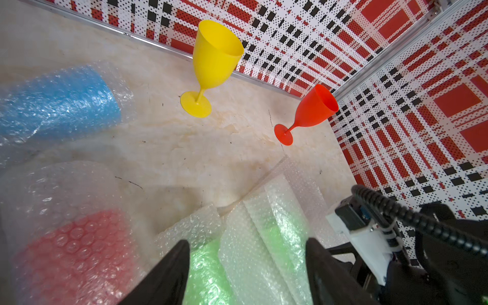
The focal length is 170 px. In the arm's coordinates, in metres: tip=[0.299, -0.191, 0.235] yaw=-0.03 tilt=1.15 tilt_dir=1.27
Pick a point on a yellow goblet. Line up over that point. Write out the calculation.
Yellow goblet: at (216, 58)
Where the gripper would land: (169, 266)
Gap right in the picture ~ -0.018 m (as if seen from straight overhead; perspective puts the point's pixel right of the landing spot)
Gap up in the picture ~ 0.273 m
Picture right, in the arm's axes = (cos(yaw), sin(yaw)) = (cos(-0.03), sin(-0.03)) = (1.000, -0.030)
Picture up, in the arm's axes = (-sin(yaw), cos(yaw)) = (0.030, 1.000)
Move = gap right * picture right + gap up * picture up = -0.018 * (1.000, -0.030) + 0.273 * (0.030, 1.000) = (-0.010, 0.274) m
Goal = tip + move = (0.299, -0.191) + (-0.010, 0.274) = (0.289, 0.083) m
Distance to move = sqrt((-0.010)**2 + 0.274**2) = 0.274 m
Lined up before the move (within 0.02 m)? 0.274 >= 0.02, so no
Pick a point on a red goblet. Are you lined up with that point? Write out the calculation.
Red goblet: at (317, 106)
Where the gripper would land: (169, 266)
Gap right in the picture ~ 0.239 m
Gap up in the picture ~ 0.304 m
Picture right, in the arm's axes = (cos(yaw), sin(yaw)) = (cos(-0.03), sin(-0.03)) = (1.000, -0.030)
Picture up, in the arm's axes = (-sin(yaw), cos(yaw)) = (0.030, 1.000)
Move = gap right * picture right + gap up * picture up = 0.239 * (1.000, -0.030) + 0.304 * (0.030, 1.000) = (0.248, 0.297) m
Goal = tip + move = (0.299, -0.191) + (0.248, 0.297) = (0.547, 0.106) m
Distance to move = sqrt(0.248**2 + 0.297**2) = 0.387 m
Lined up (within 0.02 m)? 0.387 >= 0.02, so no
